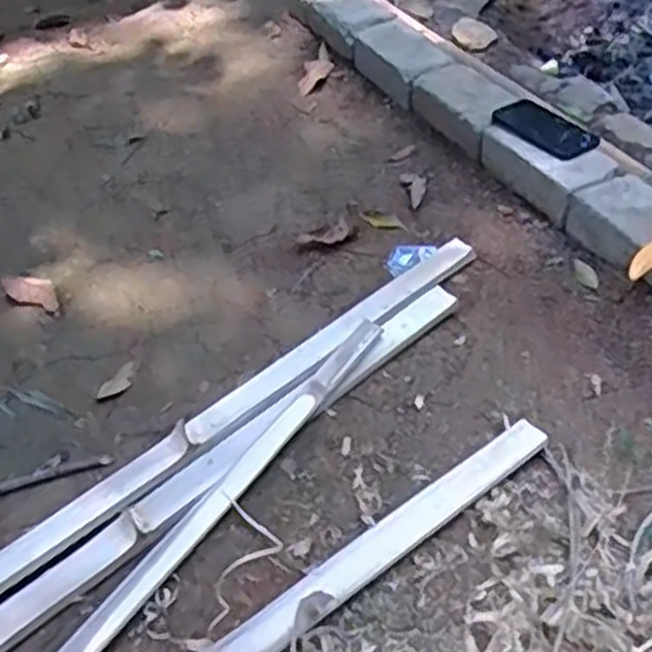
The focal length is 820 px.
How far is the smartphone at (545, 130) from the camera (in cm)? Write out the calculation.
Edges: (502, 107), (587, 152)
Physical size across the view: about 14.9 cm
Apparent size = sqrt((587 - 502)^2 + (152 - 107)^2) = 96 px
Distance from the camera = focal length * physical size / apparent size = 820 * 14.9 / 96 = 127.3 cm
